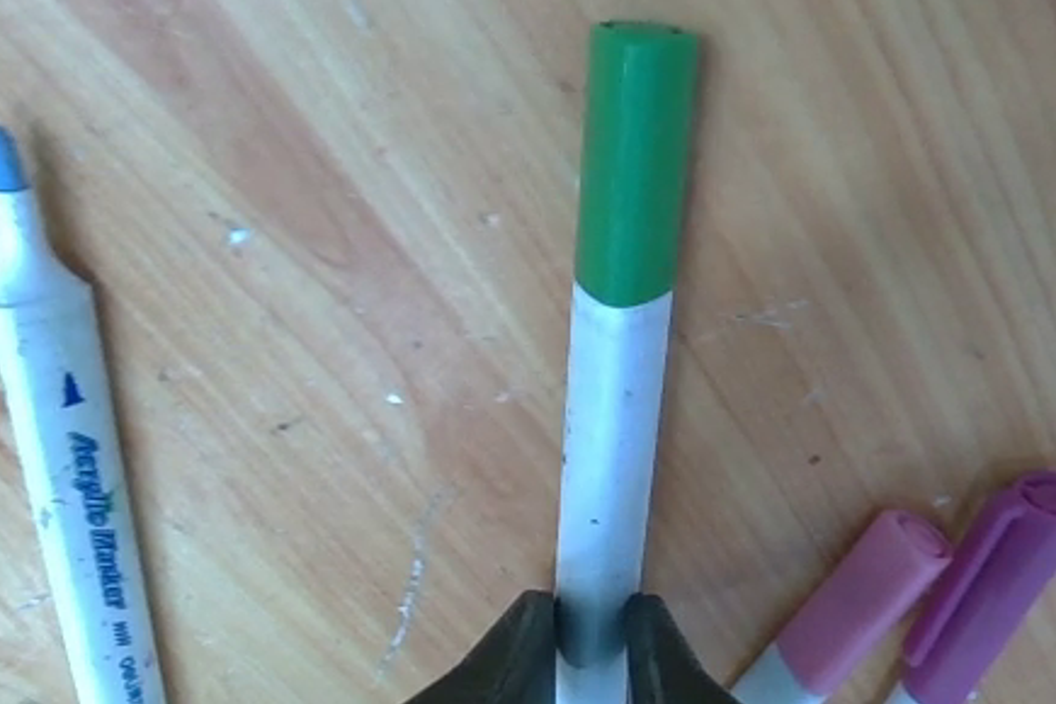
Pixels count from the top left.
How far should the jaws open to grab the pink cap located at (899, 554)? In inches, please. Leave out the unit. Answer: 0.5
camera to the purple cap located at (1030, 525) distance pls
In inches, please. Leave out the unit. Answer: 5.1
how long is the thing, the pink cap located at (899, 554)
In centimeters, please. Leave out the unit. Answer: 3.2
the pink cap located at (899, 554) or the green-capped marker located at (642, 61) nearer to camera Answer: green-capped marker
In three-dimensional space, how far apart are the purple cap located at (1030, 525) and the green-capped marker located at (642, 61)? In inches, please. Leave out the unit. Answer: 3.2
